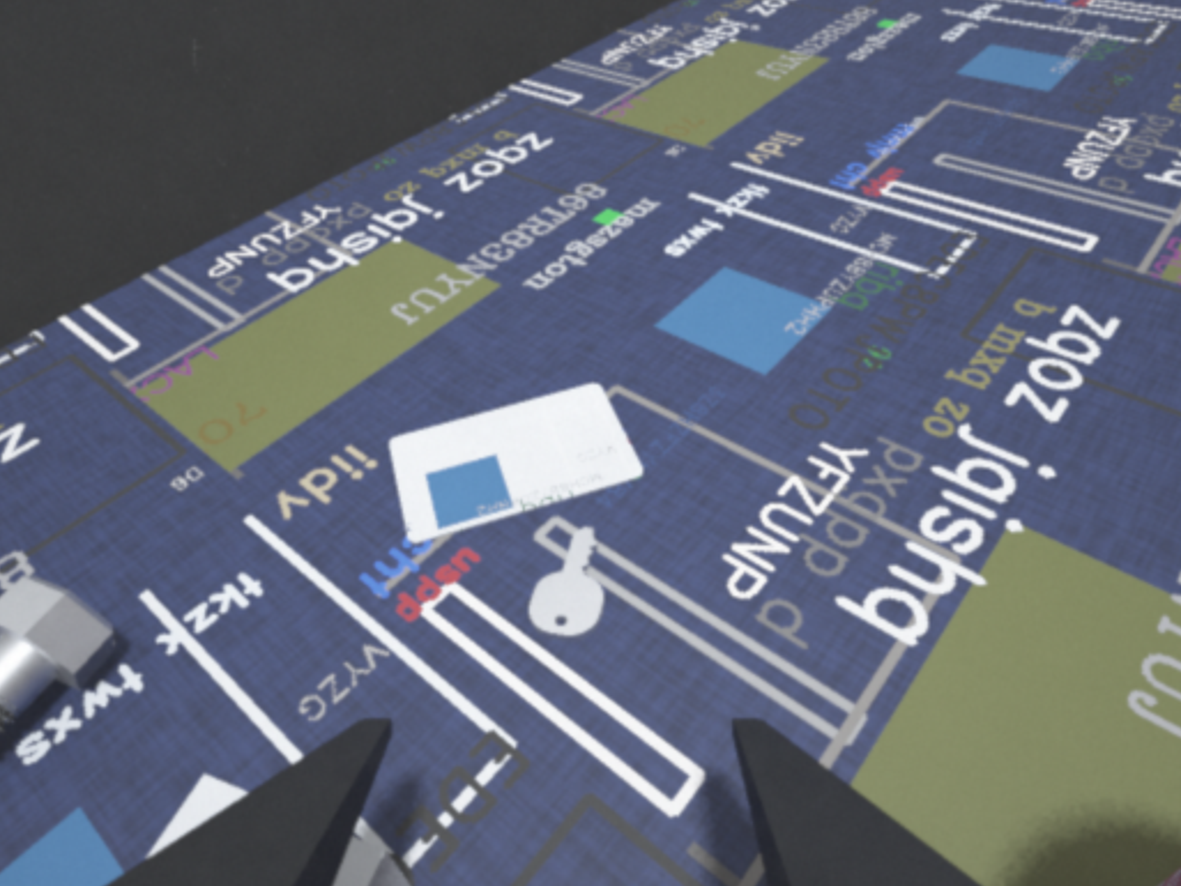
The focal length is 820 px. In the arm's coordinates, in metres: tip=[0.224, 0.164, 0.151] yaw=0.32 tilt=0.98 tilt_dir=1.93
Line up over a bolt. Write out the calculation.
Bolt: pixel (12, 670)
Spot straight below the gripper: (583, 824)
Offset right in the image ≈ -0.161 m
Offset up in the image ≈ 0.036 m
Image right, in the arm's axes = (cos(yaw), sin(yaw)) = (cos(0.32), sin(0.32)) = (0.949, 0.315)
Image up, in the arm's axes = (-sin(yaw), cos(yaw)) = (-0.315, 0.949)
Move = offset right × image right + offset up × image up = -0.161 × (0.949, 0.315) + 0.036 × (-0.315, 0.949) = (-0.164, -0.017) m
New position = tip + move = (0.224, 0.164) + (-0.164, -0.017) = (0.060, 0.147) m
Length of the move = √((-0.164)² + (-0.017)²) = 0.165 m
Lined up before the move (within 0.02 m)? 0.165 ≥ 0.02, so no
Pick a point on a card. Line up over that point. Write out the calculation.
Card: pixel (509, 461)
Spot straight below the gripper: (583, 824)
Offset right in the image ≈ -0.028 m
Offset up in the image ≈ 0.128 m
Image right, in the arm's axes = (cos(yaw), sin(yaw)) = (cos(0.32), sin(0.32)) = (0.949, 0.315)
Image up, in the arm's axes = (-sin(yaw), cos(yaw)) = (-0.315, 0.949)
Move = offset right × image right + offset up × image up = -0.028 × (0.949, 0.315) + 0.128 × (-0.315, 0.949) = (-0.067, 0.113) m
New position = tip + move = (0.224, 0.164) + (-0.067, 0.113) = (0.157, 0.277) m
Length of the move = √((-0.067)² + 0.113²) = 0.131 m
Lined up before the move (within 0.02 m)? 0.131 ≥ 0.02, so no
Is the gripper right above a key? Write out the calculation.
Key: pixel (569, 594)
Spot straight below the gripper: (583, 824)
Offset right in the image ≈ -0.004 m
Offset up in the image ≈ 0.067 m
Image right, in the arm's axes = (cos(yaw), sin(yaw)) = (cos(0.32), sin(0.32)) = (0.949, 0.315)
Image up, in the arm's axes = (-sin(yaw), cos(yaw)) = (-0.315, 0.949)
Move = offset right × image right + offset up × image up = -0.004 × (0.949, 0.315) + 0.067 × (-0.315, 0.949) = (-0.025, 0.062) m
New position = tip + move = (0.224, 0.164) + (-0.025, 0.062) = (0.199, 0.226) m
Length of the move = √((-0.025)² + 0.062²) = 0.067 m
Lined up (within 0.02 m)? 0.067 ≥ 0.02, so no
